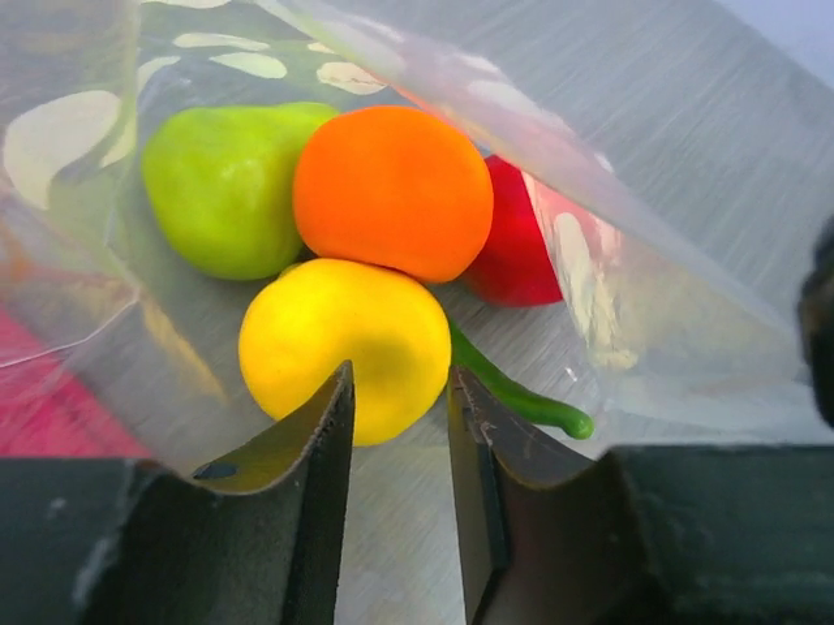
If the camera photo were rotated 180 degrees, which side of the yellow fruit located at (338, 345) would the thin green pod appear on: right or left?
=> Left
If every pixel's x is replaced by image width minus x, does the red apple then sit to the left or right of the yellow fruit located at (338, 345)?
=> Left
From this camera angle, which side of the thin green pod should you avoid searching to find the green pear-shaped fruit located at (222, 182): left or right?
=> Right
Were the green pear-shaped fruit located at (222, 182) swapped with the red apple, would the green pear-shaped fruit located at (222, 182) move toward the right side of the frame?
=> Yes
